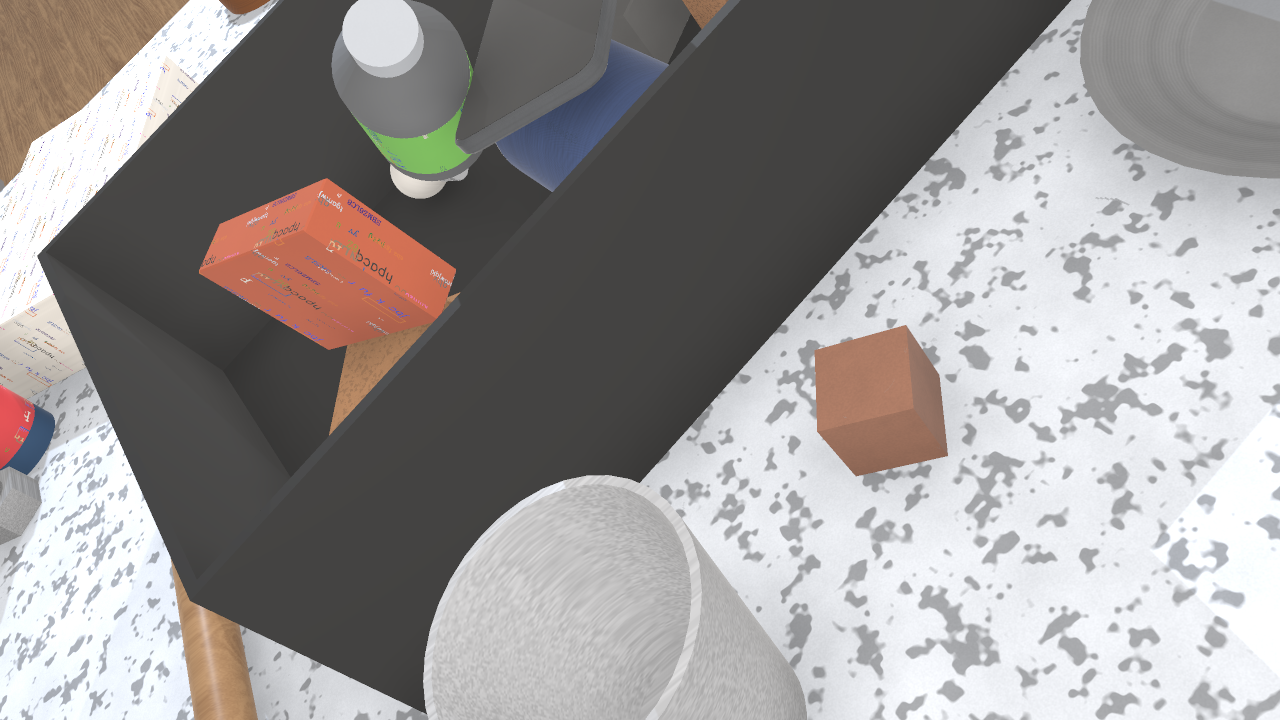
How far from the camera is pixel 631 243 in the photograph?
15.87 inches

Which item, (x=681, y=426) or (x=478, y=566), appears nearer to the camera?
(x=478, y=566)

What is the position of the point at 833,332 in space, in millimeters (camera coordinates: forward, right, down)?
(447, 74, -11)

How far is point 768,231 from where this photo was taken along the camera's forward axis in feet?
1.432

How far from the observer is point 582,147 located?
47.5 cm

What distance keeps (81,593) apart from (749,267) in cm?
42.0

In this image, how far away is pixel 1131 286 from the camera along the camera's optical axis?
39.0cm

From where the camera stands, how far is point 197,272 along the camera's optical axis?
63.0cm

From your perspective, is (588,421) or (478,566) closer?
(478,566)

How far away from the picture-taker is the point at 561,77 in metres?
0.462

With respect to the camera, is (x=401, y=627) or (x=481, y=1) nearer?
(x=401, y=627)

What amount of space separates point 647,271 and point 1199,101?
20.2 cm

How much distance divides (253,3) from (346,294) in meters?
0.530

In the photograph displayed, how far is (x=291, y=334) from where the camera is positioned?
2.117 feet

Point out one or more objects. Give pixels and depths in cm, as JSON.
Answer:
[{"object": "box", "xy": [328, 267], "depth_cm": 48.9}]

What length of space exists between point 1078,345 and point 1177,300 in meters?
0.033

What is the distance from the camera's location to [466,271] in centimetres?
58.9

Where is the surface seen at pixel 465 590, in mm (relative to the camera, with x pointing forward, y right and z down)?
(349, -52, 69)
